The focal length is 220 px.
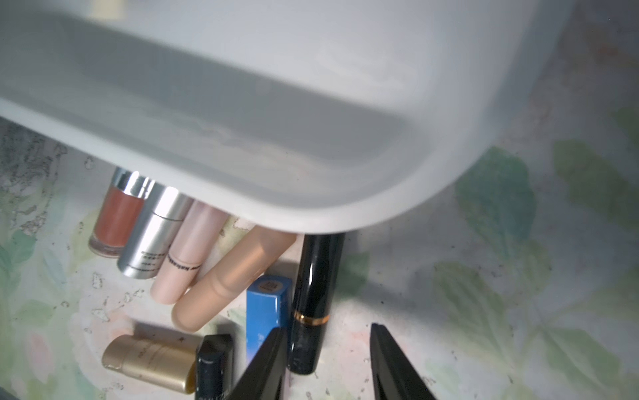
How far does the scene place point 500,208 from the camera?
10.4cm

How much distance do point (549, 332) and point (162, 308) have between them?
22.3 centimetres

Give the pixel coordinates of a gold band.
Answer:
(312, 320)

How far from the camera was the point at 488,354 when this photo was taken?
11.4cm

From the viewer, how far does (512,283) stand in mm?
108

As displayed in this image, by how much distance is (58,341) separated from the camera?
7.05 inches

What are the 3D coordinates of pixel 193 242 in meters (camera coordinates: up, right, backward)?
(-0.018, -0.069, -0.120)

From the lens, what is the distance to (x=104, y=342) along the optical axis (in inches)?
6.66

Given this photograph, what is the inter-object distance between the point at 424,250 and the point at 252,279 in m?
0.090

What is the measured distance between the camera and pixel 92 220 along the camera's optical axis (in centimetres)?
15.6

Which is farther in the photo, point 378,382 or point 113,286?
point 113,286

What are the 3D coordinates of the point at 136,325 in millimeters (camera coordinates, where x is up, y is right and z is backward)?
(-78, -133, -160)

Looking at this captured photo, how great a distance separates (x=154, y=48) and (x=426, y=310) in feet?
0.655

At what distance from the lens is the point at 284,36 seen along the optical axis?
0.110 meters

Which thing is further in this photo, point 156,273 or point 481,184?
point 156,273

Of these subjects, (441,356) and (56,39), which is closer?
(441,356)

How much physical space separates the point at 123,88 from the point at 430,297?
20.7 centimetres

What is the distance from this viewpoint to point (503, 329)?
111 mm
